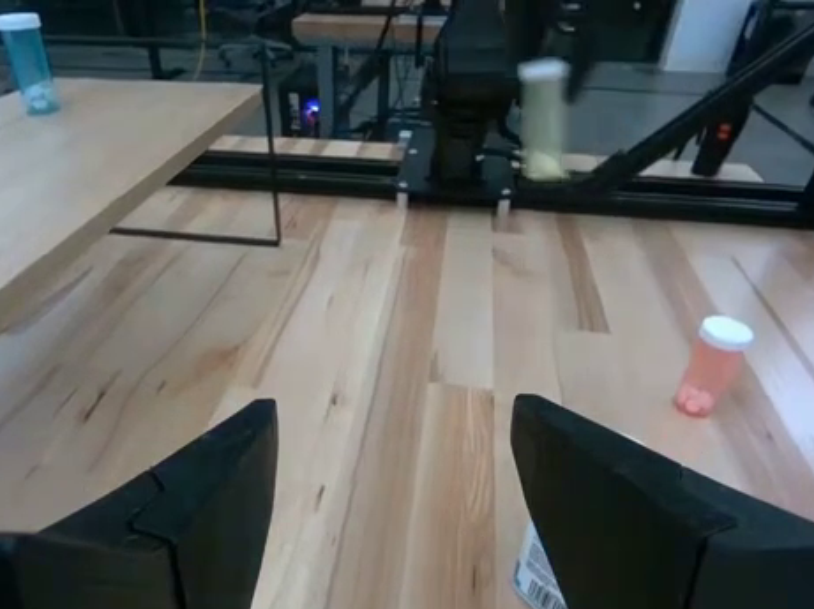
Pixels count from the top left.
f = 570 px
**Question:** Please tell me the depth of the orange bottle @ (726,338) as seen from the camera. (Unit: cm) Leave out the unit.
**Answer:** 32.7

